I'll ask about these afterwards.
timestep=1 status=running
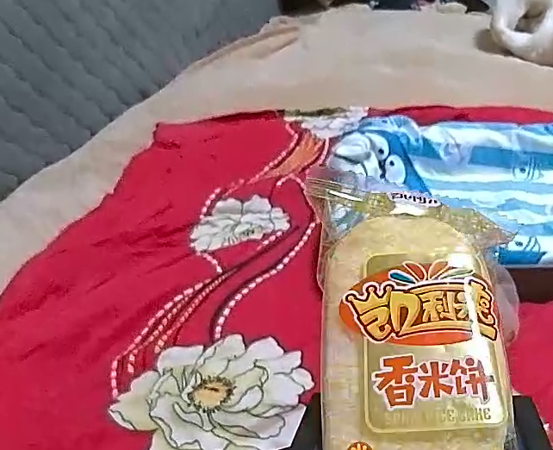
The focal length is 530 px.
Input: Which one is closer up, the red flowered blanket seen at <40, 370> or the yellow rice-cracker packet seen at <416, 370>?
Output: yellow rice-cracker packet
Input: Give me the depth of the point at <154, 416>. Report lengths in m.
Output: 0.302
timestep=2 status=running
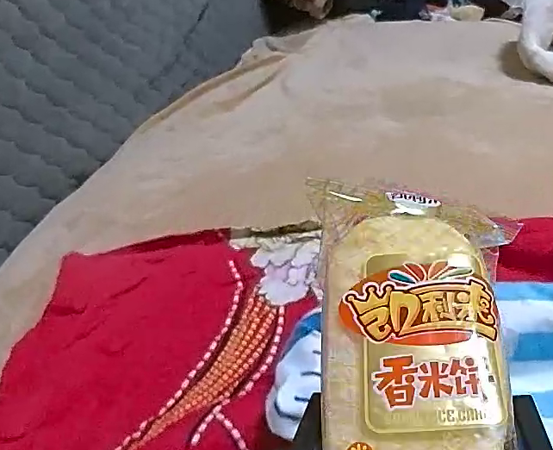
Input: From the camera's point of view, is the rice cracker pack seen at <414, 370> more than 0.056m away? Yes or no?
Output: Yes.
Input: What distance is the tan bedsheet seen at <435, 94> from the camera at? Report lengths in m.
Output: 0.843
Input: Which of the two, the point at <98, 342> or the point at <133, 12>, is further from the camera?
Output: point at <133, 12>
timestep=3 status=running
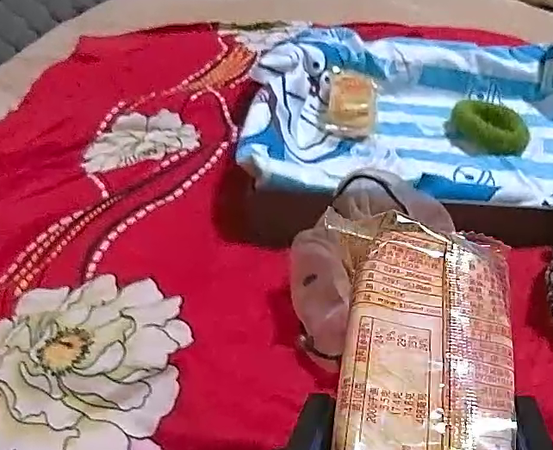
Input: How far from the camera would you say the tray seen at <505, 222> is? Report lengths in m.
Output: 0.310
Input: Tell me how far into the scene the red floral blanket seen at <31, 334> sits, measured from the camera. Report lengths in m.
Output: 0.254
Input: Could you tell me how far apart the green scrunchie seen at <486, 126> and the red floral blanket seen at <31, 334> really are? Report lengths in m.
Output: 0.355
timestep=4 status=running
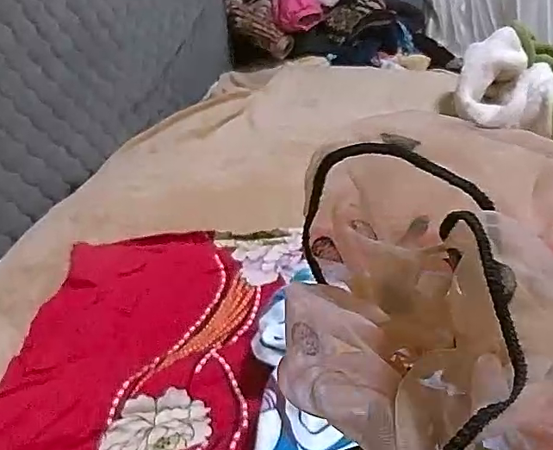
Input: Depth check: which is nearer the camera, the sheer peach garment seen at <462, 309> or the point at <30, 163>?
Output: sheer peach garment seen at <462, 309>
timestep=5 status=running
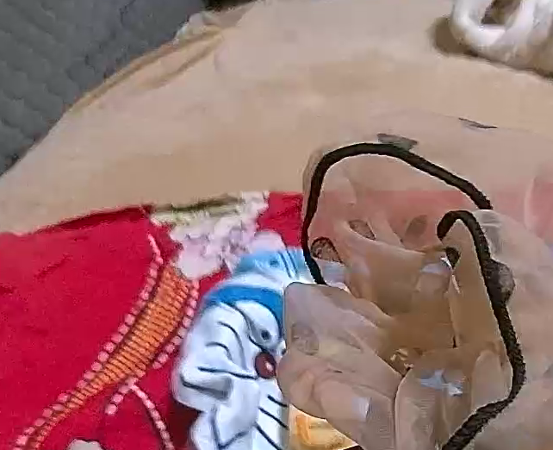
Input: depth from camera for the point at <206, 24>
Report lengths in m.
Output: 1.330
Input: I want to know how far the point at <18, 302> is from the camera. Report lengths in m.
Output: 0.437
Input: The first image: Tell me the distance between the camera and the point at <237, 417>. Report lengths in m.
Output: 0.302
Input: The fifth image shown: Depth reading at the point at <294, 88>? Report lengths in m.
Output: 0.807
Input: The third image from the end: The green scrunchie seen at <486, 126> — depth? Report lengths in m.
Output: 0.399
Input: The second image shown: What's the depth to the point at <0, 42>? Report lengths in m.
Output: 0.671
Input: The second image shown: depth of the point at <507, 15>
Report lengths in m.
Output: 1.690
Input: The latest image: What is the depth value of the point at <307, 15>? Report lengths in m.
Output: 1.249
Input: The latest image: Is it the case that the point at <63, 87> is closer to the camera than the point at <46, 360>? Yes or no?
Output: No.
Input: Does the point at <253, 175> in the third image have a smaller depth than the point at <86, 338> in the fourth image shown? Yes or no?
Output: Yes.
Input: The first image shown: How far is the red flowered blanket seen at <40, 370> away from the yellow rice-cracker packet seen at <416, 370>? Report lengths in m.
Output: 0.336
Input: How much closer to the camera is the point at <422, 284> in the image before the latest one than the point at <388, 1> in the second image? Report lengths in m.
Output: 1.507
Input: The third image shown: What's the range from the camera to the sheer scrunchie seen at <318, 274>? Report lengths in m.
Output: 0.258
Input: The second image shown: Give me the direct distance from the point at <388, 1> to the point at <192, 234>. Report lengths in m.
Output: 1.361
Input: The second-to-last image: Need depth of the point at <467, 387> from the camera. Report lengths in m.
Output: 0.080
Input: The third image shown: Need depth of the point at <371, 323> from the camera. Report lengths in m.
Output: 0.113
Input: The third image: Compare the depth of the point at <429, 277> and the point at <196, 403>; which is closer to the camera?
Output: point at <429, 277>
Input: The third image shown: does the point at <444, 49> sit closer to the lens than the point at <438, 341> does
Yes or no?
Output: No.
